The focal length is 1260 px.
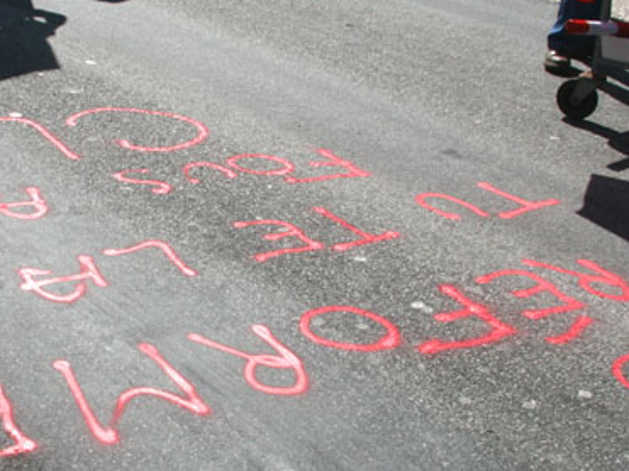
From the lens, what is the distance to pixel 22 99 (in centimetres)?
625

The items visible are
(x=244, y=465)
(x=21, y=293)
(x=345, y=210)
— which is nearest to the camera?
(x=244, y=465)

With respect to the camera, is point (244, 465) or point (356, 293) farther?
point (356, 293)

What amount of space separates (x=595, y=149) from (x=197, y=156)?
6.18 feet

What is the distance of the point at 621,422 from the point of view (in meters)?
3.76

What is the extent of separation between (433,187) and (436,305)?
1.13m

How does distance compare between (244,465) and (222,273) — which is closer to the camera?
(244,465)

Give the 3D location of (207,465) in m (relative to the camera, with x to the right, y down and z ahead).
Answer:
(-0.29, 0.63, 3.43)

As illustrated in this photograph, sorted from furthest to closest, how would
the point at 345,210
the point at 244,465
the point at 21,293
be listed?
1. the point at 345,210
2. the point at 21,293
3. the point at 244,465

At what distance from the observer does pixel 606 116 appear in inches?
256

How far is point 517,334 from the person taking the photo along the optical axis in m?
4.25

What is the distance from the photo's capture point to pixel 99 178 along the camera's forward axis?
5.34 m

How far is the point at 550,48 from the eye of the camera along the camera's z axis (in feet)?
22.7

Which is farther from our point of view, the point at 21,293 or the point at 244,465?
the point at 21,293

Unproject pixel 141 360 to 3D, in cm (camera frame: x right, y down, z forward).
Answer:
(-55, 39, 395)

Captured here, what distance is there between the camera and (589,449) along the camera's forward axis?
3608 mm

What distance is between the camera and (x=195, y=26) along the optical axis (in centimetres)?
775

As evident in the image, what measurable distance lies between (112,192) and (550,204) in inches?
72.0

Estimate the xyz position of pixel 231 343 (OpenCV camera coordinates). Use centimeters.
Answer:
(-27, 35, 408)

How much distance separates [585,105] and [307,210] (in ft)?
6.25

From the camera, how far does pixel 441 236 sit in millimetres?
4952

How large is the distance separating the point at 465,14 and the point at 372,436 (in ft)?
17.6

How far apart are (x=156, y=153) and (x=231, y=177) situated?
1.41ft
